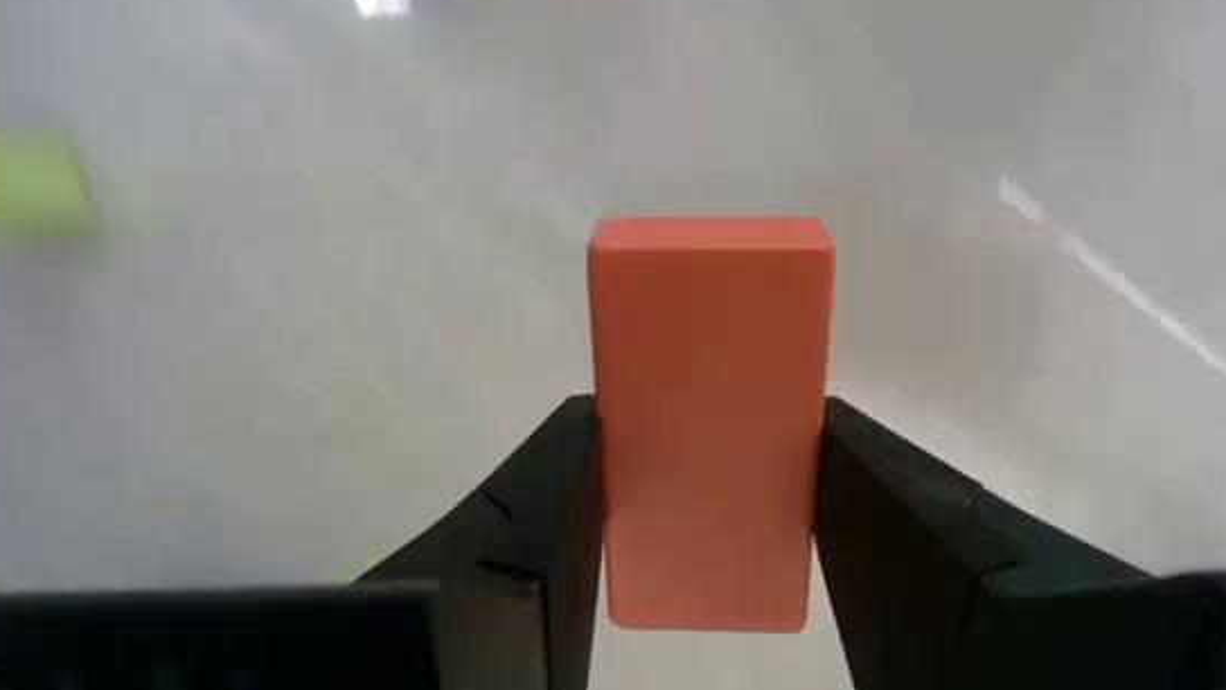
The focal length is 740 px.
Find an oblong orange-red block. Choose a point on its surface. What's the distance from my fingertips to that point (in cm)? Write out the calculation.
Where the fingertips would meet: pixel (721, 438), depth ≈ 10.9 cm
Oblong orange-red block: pixel (708, 285), depth ≈ 8.6 cm
Ahead = object depth − fingertip depth = 8.6 − 10.9 = -2.3 cm
Right of the fingertips ≈ -0.4 cm
Down from the fingertips ≈ -2.2 cm
Straight-line distance = √(ahead² + right² + down²) = √((-2.3)² + (-0.4)² + (-2.2)²) = 3.2 cm
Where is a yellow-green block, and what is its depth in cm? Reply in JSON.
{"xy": [7, 172], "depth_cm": 24.5}
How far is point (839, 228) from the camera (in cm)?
20.5
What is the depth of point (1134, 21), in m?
0.181
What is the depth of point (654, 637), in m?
0.234
